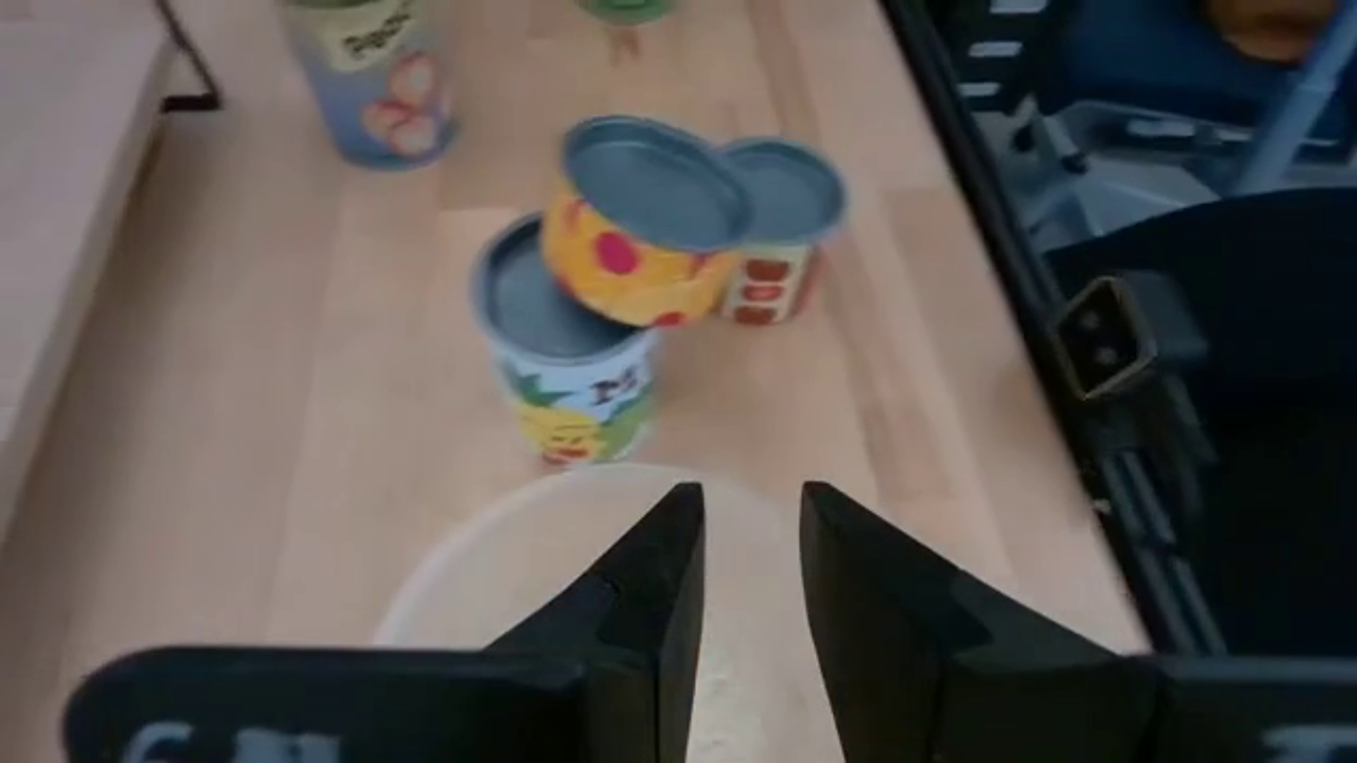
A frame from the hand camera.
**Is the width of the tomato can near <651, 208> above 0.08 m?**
Nope

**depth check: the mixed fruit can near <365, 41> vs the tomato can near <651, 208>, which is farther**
The mixed fruit can

